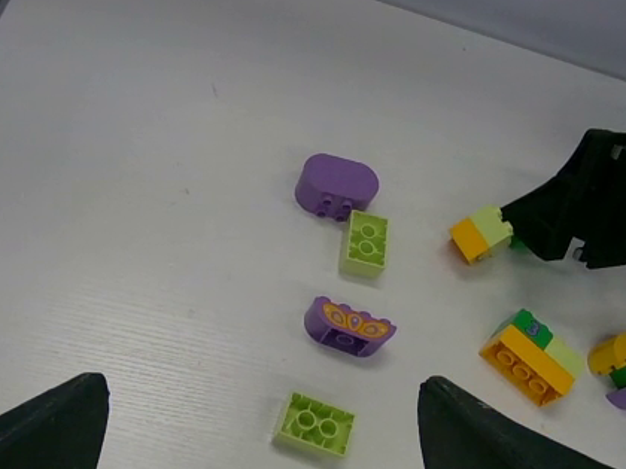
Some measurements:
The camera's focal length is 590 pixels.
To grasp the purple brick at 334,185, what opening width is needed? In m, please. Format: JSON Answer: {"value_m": 0.060}
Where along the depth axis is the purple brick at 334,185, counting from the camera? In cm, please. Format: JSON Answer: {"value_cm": 45.8}
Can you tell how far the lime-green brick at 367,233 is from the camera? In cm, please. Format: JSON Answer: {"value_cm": 46.7}
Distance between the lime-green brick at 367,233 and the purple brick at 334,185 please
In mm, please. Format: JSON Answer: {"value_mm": 46}
